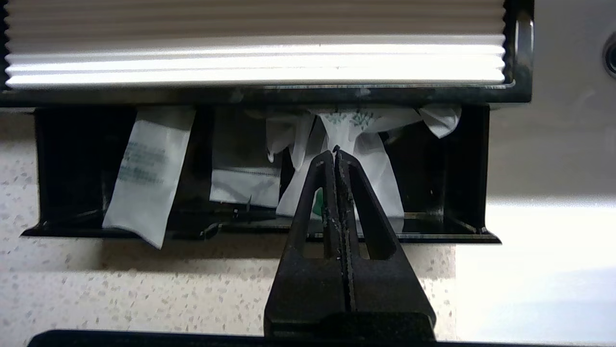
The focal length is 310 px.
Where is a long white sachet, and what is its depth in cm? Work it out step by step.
Location: (144, 179)
Edges: (120, 164), (178, 179)
Span in pixels = √((178 - 120)² + (179 - 164)²) = 60 px
Actual span ≈ 2.6 cm
Distance from the camera = focal length · actual span / span in pixels = 310 · 2.6 / 60 = 13.4 cm
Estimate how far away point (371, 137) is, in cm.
15.8
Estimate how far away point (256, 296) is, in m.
0.199
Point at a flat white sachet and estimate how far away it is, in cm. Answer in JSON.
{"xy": [243, 158], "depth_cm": 17.4}
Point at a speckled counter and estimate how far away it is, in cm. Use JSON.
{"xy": [144, 285], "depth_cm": 20.1}
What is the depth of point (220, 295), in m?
0.200
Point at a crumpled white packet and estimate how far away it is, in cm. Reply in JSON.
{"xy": [370, 144], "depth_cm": 15.8}
